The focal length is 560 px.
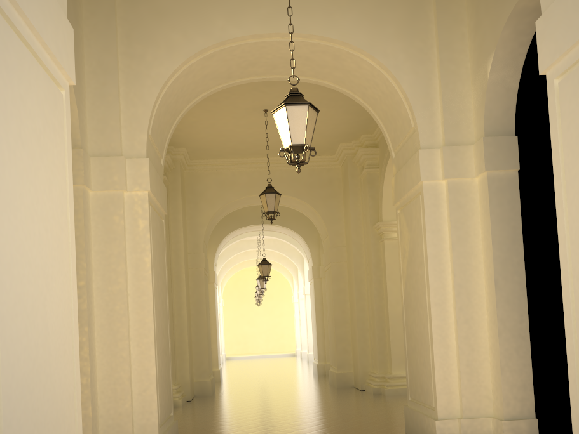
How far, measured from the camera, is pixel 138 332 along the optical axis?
22.7 ft

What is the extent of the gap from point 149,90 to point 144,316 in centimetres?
294

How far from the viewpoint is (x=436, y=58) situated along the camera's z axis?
792 cm

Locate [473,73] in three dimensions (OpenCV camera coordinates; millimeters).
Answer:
(2412, -1852, 7694)

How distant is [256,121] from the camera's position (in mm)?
13483

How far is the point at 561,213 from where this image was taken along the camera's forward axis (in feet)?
14.0

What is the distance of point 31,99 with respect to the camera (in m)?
3.46

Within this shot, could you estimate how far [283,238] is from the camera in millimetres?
25808

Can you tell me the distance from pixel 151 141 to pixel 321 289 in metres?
13.2

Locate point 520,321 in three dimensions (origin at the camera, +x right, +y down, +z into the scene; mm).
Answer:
(2895, 1301, 6868)

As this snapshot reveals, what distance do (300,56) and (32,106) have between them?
5518 millimetres

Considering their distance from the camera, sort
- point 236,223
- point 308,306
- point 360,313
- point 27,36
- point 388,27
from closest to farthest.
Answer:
point 27,36, point 388,27, point 360,313, point 236,223, point 308,306

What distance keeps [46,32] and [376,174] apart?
453 inches

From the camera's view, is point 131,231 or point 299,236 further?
point 299,236

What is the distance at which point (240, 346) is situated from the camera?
41.1m

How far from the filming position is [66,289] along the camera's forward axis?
12.2 ft

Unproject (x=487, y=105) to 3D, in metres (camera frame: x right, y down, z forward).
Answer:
(2.50, -1.39, 7.33)

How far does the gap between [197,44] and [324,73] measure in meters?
2.06

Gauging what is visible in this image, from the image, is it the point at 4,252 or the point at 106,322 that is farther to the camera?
the point at 106,322

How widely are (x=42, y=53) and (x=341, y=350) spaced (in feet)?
42.5

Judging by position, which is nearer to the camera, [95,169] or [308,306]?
[95,169]

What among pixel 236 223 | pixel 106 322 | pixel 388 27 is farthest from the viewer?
pixel 236 223

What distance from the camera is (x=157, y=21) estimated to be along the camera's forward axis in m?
7.76
